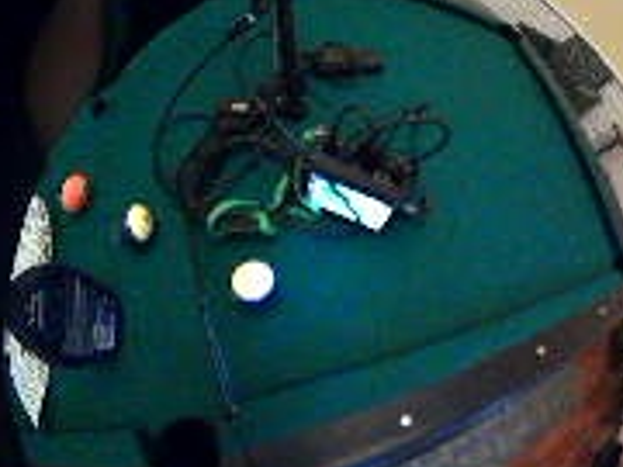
Prompt: Could you estimate how far the point at (603, 212) is from the camera in centimeters? Format: JSON
Response: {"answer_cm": 47.3}

Prompt: Distance between the point at (538, 191) and the point at (472, 198) please
I need it in centimeters. Format: JSON
Response: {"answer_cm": 23.1}

Prompt: Would you say the point at (486, 382) or the point at (451, 63) is farther from the camera? Format: JSON
Response: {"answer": "point at (451, 63)"}

